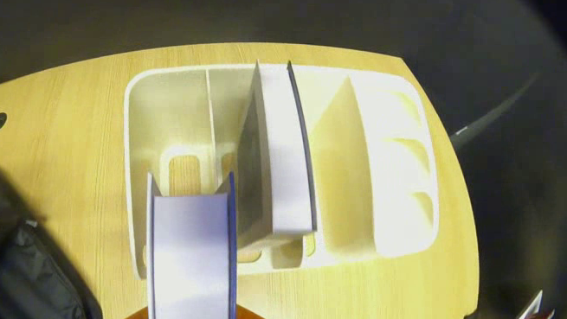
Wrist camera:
(1) How far back from the lens is the bookshelf @ 390,163?
Solution: 436 millimeters from the camera.
(2) I want to know how far point 384,272 is from the camera.
Solution: It's roughly 384 millimeters from the lens.
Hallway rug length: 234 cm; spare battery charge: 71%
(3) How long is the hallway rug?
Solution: The hallway rug is 234 cm long.
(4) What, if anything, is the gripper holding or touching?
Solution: A thick book-like object with blue edges
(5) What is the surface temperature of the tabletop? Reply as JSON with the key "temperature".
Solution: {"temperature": "cannot tell from the photo"}
(6) What is the depth value of point 12,95?
Solution: 390 millimeters from the camera.
(7) quick check: point 66,141 or point 358,22 closer to cam?
Solution: That's point 66,141.
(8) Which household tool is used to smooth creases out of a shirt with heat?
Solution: A clothes iron
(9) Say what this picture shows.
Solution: A white compartmented organizer sits on a light wood-grain table with a thick book-like object standing in it, while another with blue edges is at the bottom of the view.
